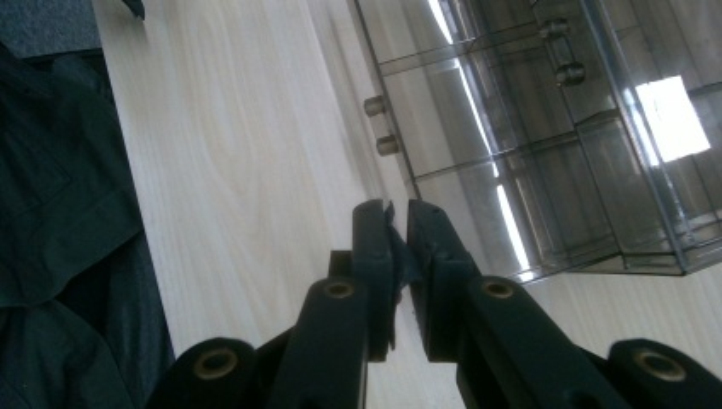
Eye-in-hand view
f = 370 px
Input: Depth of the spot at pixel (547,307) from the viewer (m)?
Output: 0.258 meters from the camera.
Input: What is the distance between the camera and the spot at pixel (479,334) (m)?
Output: Approximately 0.065 meters.
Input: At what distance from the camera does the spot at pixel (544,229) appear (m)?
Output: Around 0.265 meters.
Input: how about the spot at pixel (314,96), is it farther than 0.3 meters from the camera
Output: no
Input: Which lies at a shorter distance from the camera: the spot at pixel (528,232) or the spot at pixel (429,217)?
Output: The spot at pixel (429,217), by the look of it.
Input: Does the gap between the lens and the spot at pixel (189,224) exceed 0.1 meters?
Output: yes
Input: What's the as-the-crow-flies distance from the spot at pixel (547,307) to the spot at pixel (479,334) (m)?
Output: Roughly 0.228 meters in a straight line.
